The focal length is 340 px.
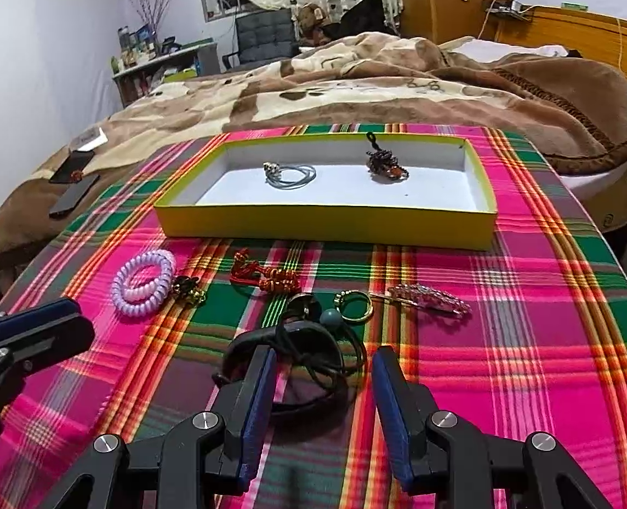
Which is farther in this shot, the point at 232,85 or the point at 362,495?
the point at 232,85

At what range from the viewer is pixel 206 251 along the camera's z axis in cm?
26.8

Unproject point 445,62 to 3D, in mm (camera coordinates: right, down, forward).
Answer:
(546, -815, 1171)

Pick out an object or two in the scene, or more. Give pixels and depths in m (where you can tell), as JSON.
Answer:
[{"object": "brown pendant", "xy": [384, 164], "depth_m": 0.311}, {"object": "gold ring", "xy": [354, 306]}, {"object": "black band", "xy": [307, 374]}, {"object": "yellow tray", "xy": [324, 229], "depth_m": 0.247}, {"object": "pink beaded clip", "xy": [427, 298], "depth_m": 0.191}, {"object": "grey hair tie", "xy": [291, 174]}]

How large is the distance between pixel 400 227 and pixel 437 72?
3.601ft

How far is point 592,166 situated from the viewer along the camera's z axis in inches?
19.70

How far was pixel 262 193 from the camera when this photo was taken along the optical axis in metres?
0.33

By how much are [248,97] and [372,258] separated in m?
0.84

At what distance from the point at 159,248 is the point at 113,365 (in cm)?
12.4

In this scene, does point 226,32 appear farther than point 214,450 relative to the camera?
Yes

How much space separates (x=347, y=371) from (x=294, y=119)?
662 millimetres

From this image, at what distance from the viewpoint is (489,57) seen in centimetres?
114.7

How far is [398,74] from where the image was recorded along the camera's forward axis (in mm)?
1000

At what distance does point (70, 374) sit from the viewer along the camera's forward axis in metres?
0.18

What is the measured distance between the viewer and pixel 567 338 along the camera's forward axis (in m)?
0.16

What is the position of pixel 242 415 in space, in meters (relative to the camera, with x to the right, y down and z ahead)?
(-0.019, 0.042, 0.080)

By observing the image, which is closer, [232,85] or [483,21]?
[232,85]

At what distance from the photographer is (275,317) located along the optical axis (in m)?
0.20
